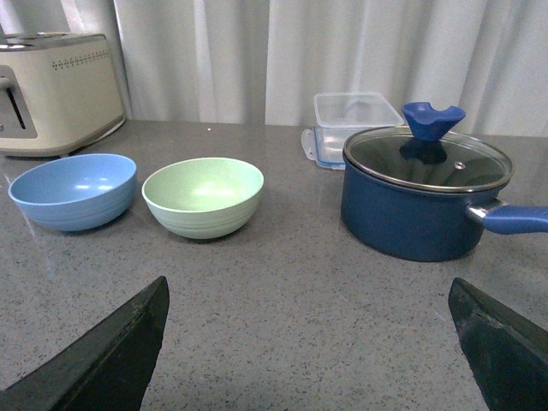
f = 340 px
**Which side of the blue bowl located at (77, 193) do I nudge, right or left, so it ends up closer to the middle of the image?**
left

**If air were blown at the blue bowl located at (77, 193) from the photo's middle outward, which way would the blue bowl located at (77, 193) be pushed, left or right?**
left

